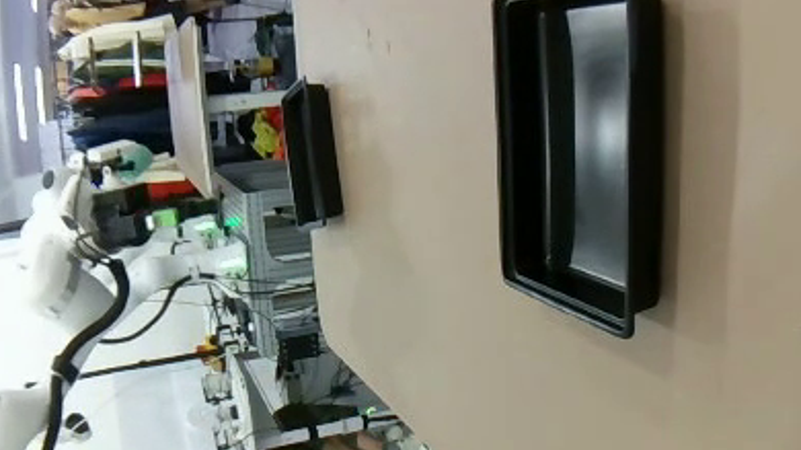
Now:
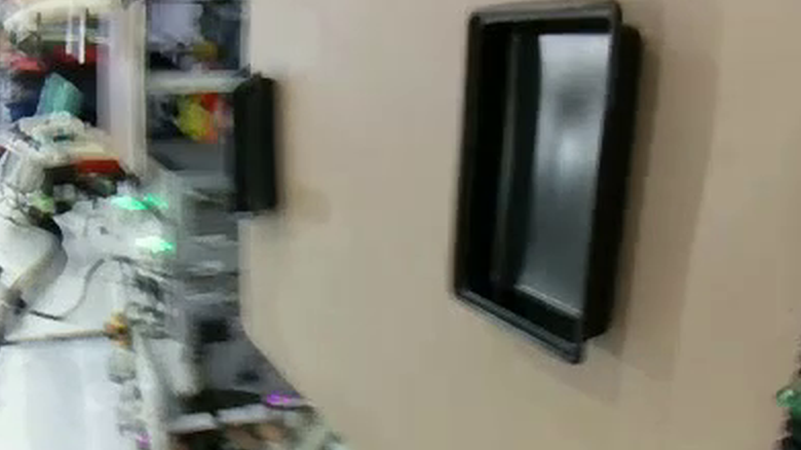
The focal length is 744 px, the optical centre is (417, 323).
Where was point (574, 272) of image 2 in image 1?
[620, 245]
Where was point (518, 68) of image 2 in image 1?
[548, 47]
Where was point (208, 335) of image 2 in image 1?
[299, 352]
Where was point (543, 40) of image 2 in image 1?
[569, 15]
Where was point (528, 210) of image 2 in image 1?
[573, 189]
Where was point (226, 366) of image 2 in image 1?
[320, 381]
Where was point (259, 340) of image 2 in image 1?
[338, 348]
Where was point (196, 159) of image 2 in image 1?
[269, 177]
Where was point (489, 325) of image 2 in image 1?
[548, 310]
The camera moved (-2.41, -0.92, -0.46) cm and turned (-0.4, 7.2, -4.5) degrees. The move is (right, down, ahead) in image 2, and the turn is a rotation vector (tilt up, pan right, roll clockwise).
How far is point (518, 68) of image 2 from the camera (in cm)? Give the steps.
In image 1: (548, 47)
Lens distortion: too large to triangulate
Estimated depth ≈ 44.8 cm
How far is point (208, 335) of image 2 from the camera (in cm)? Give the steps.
In image 1: (299, 352)
Lens distortion: small
Corrected for the turn = (299, 352) rotated by (0.4, -7.2, 4.5) degrees = (199, 334)
Disparity in x = 199 − 208 = -9 px, too small to triangulate
Estimated depth ≈ 268.8 cm
